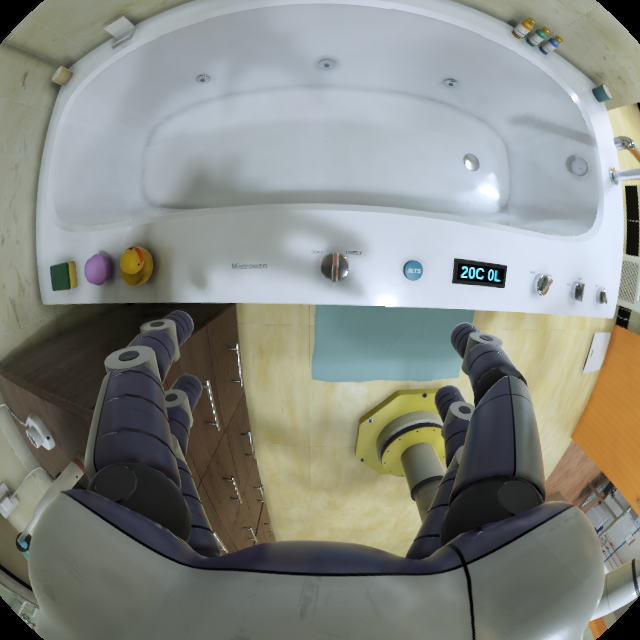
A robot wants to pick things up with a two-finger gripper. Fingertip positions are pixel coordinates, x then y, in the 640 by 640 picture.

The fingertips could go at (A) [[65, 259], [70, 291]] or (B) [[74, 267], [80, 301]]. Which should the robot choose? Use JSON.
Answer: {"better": "A", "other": "finger_hits_object"}

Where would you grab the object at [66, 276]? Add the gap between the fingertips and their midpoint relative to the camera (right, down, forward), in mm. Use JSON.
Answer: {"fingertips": [[64, 259], [68, 292]], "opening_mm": 84, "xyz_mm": [-628, -109, 399]}

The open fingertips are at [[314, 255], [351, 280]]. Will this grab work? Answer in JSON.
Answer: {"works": true}

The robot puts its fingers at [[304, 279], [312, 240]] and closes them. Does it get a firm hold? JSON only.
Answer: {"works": false, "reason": "misses"}

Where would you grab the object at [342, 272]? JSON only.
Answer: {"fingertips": [[314, 273], [353, 257]]}

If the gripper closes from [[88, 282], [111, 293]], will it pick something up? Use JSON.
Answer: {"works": false, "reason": "slips"}

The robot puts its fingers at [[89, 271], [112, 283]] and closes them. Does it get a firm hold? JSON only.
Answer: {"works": true}

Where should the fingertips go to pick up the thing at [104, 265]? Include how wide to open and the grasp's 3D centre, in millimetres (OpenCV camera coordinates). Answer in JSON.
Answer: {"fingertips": [[101, 248], [101, 289]], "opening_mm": 87, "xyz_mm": [-447, -103, 376]}

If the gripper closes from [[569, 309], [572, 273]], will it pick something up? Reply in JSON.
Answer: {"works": false, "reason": "slips"}

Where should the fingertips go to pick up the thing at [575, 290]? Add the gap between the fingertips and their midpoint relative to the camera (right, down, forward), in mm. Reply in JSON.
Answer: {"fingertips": [[574, 308], [576, 272]], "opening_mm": 88, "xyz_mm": [609, -69, 385]}

